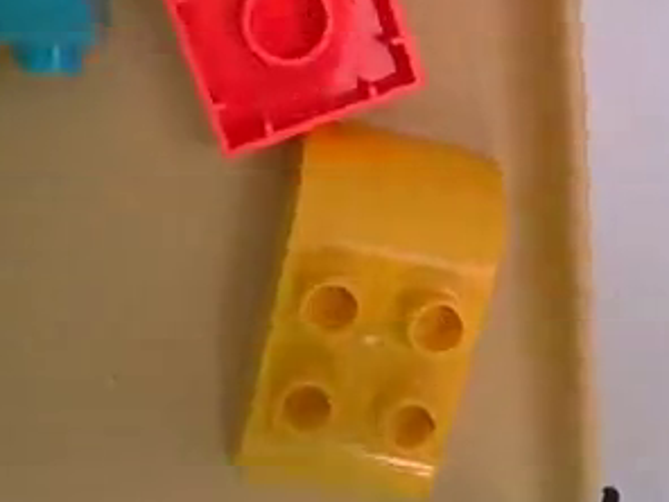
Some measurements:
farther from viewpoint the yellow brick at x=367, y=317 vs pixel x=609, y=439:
Pixel x=609, y=439.
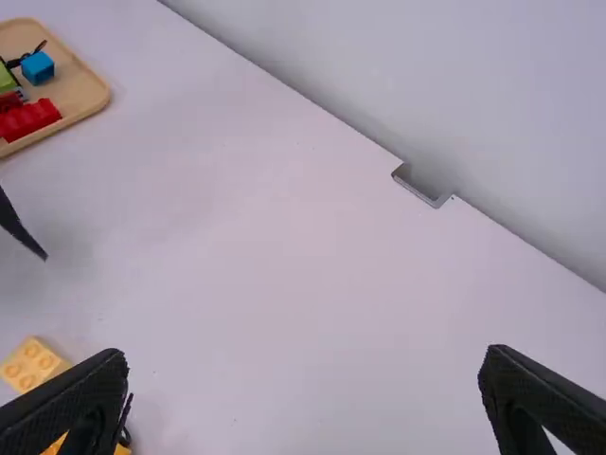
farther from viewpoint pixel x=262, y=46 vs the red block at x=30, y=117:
Pixel x=262, y=46.
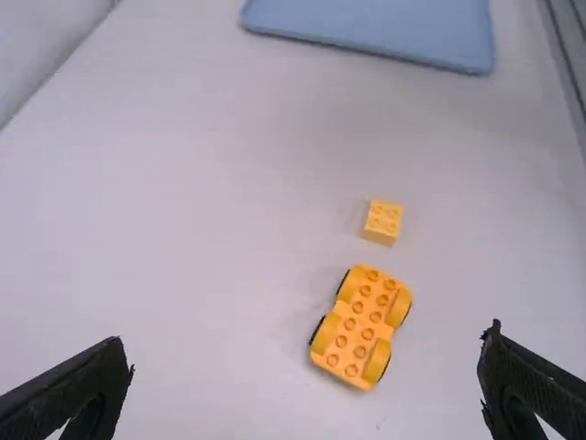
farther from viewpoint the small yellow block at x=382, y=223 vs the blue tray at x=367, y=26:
The blue tray.
